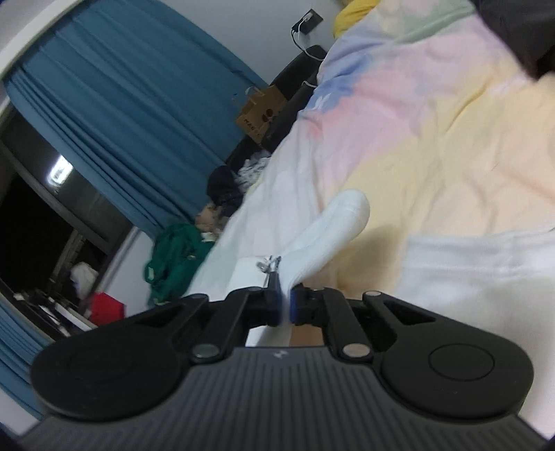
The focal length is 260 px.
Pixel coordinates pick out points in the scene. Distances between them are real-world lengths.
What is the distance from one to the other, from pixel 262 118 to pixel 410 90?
4.218 ft

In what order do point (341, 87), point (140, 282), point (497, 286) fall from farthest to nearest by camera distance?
point (140, 282), point (341, 87), point (497, 286)

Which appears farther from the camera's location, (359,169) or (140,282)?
(140,282)

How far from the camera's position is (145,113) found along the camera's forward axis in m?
1.414

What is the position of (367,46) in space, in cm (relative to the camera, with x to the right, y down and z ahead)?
(23.3, -47.4, 57.2)

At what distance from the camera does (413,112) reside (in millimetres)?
301

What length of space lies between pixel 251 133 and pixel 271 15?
0.780 m

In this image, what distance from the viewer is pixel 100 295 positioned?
104.4 cm

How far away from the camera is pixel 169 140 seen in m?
1.497

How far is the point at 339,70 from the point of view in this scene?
0.643m

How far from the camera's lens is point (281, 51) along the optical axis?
1447 millimetres

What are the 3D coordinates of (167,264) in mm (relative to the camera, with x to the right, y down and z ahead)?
(-565, 226, 1159)

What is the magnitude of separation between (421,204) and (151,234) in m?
1.528

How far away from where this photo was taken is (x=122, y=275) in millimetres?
1387

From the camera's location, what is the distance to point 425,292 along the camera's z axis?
0.167 metres

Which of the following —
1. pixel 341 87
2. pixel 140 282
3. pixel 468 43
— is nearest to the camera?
pixel 468 43

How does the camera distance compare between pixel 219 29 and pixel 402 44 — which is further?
pixel 219 29

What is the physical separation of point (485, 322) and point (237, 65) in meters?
2.017

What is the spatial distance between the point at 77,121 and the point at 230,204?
1.222m

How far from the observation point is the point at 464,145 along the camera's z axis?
208mm

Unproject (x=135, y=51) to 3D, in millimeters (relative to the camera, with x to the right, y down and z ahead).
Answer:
(-1050, -1182, 1323)

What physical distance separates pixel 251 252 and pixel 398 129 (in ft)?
0.942

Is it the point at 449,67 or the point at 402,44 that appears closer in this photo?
the point at 449,67
